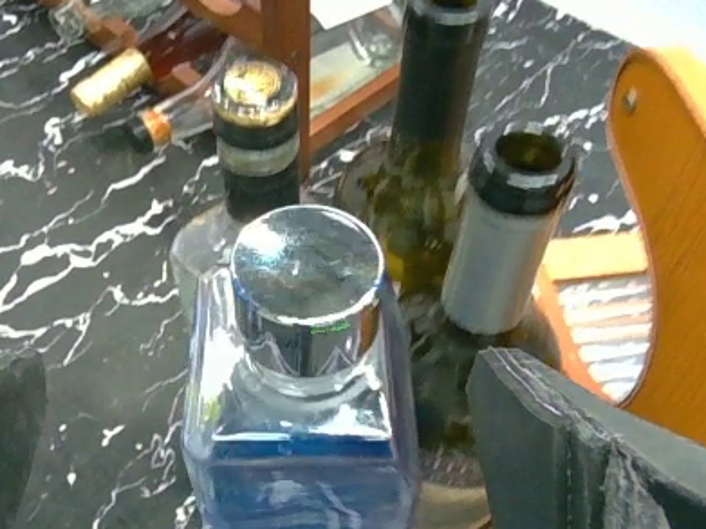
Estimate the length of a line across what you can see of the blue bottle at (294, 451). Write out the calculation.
Real size ≈ 5.5 cm
Edges: (186, 462), (414, 439)
Size in pixels = √((414 - 186)² + (462 - 439)²) = 229 px
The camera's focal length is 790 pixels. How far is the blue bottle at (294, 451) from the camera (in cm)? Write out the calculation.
Depth = focal length × real size / size in pixels = 790 × 5.5 / 229 = 19.0 cm
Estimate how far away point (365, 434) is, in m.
0.18
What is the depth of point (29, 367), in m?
0.14
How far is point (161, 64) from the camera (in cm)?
64.4
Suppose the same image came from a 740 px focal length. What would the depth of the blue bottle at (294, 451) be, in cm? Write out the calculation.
Depth = focal length × real size / size in pixels = 740 × 5.5 / 229 = 17.8 cm
